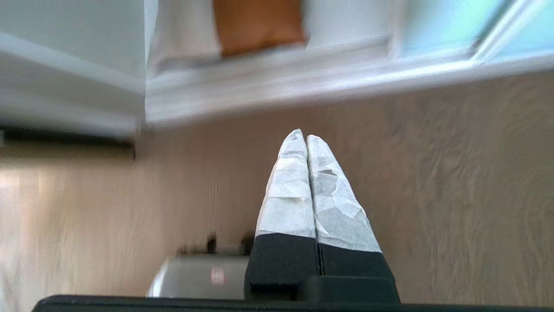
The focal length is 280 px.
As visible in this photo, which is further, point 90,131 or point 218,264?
point 90,131

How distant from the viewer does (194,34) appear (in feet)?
2.22

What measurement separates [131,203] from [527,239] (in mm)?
1159

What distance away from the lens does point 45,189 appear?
3.850 ft

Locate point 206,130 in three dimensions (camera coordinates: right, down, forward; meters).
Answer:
(-0.239, -0.085, 0.907)

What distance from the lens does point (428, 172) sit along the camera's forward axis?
0.68 metres

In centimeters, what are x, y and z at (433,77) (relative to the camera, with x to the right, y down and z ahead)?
(35.5, -18.3, 63.6)

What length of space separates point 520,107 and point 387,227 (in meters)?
0.40

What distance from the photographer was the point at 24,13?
1.986 feet

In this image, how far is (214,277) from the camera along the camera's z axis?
0.58 metres

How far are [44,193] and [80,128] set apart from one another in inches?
23.53

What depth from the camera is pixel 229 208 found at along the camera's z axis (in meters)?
0.87

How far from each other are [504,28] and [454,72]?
18.1cm

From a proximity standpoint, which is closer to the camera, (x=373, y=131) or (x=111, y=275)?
(x=373, y=131)

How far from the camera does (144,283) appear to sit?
3.197 feet

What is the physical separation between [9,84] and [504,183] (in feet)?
3.65

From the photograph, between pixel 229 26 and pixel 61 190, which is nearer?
pixel 229 26

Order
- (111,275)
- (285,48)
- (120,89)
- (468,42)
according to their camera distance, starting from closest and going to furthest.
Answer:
(468,42) → (285,48) → (120,89) → (111,275)

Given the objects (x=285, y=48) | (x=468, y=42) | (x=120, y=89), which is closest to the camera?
(x=468, y=42)

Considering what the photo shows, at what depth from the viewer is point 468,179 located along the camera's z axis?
65.1 centimetres

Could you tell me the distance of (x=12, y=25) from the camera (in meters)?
0.59

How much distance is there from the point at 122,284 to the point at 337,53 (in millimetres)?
1072

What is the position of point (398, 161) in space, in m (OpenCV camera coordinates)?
(0.301, 0.013, 0.704)
